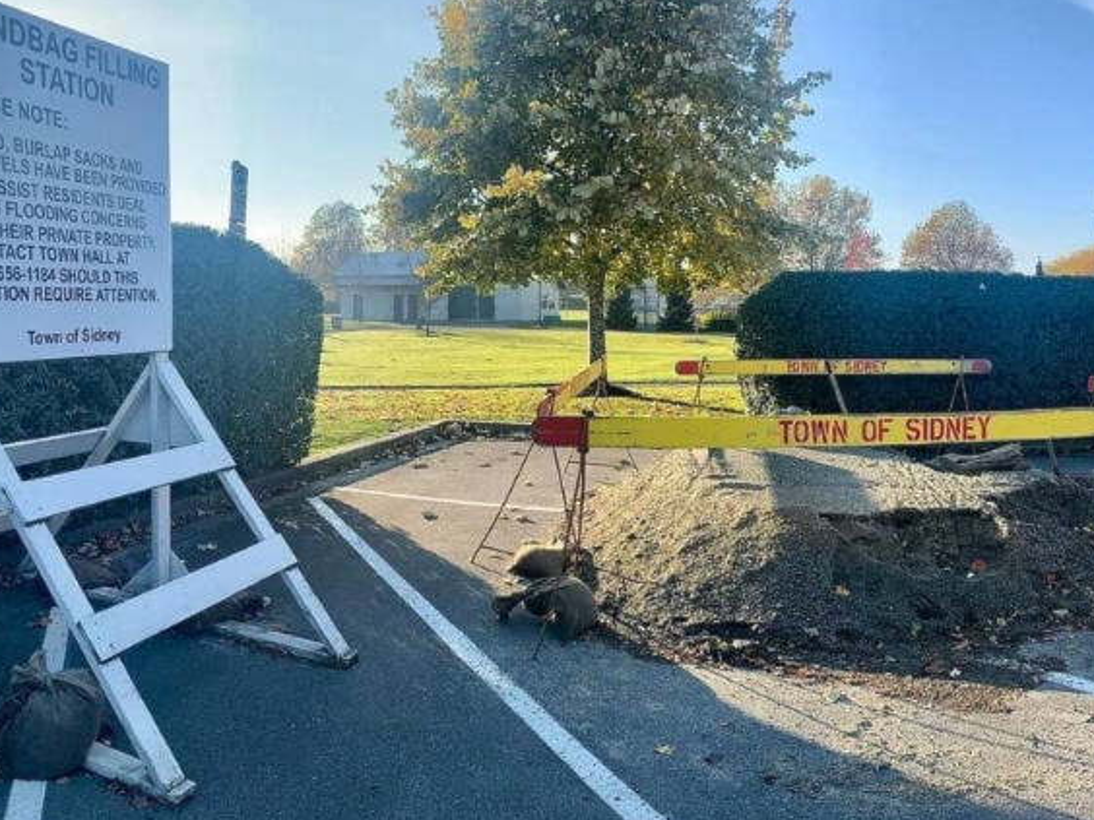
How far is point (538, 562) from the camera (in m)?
5.945
